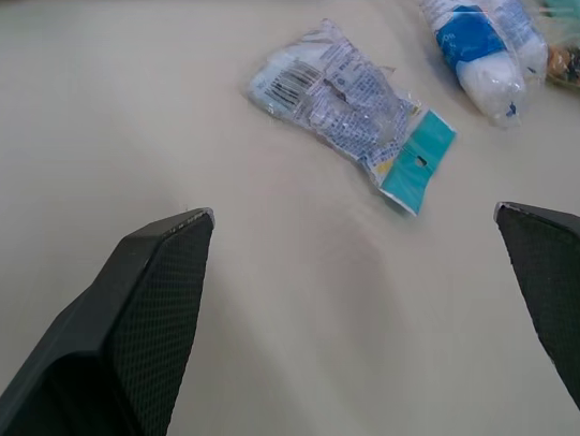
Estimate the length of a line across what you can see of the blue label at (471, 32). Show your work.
Actual size ≈ 2.9 cm
Opposite edges: (441, 47), (490, 24)
Apparent size = √((490 - 441)² + (47 - 24)²) = 54 px
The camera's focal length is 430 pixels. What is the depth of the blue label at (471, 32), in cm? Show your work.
Depth = focal length × actual size / apparent size = 430 × 2.9 / 54 = 23.1 cm
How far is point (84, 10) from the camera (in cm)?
16.4
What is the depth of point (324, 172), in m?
0.173
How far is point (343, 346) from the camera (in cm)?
13.5
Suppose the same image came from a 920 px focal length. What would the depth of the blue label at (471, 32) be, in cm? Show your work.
Depth = focal length × actual size / apparent size = 920 × 2.9 / 54 = 49.4 cm
